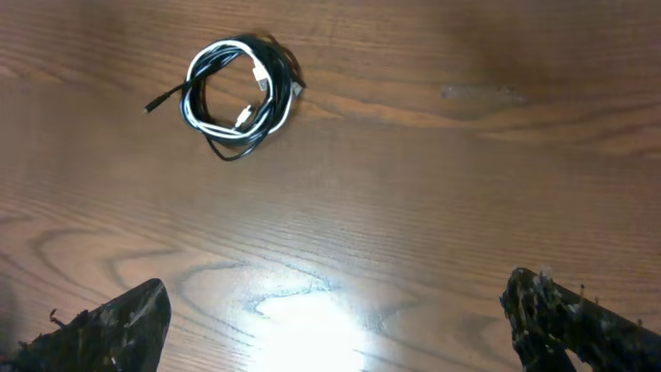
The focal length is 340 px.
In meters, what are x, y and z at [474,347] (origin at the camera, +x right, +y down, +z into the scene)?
(0.151, 0.167, 0.341)

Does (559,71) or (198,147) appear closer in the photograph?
(559,71)

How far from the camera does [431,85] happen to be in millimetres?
356

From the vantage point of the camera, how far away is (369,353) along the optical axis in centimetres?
35.8

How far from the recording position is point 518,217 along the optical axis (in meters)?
0.34

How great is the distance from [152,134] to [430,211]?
34.0cm

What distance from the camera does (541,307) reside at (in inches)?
3.04

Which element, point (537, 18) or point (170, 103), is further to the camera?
point (170, 103)

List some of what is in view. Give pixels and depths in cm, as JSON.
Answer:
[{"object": "coil", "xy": [155, 103], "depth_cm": 40.9}]

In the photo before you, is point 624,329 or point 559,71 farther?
point 559,71

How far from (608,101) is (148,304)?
1.373 feet

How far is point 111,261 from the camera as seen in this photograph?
415 mm

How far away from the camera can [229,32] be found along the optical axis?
0.40m

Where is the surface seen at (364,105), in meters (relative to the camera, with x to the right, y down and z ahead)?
(0.040, -0.086, 0.368)

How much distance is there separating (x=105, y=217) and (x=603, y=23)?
1.953 ft

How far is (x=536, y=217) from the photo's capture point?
335mm

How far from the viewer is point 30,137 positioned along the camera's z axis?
0.44m

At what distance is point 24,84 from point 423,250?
55.5cm
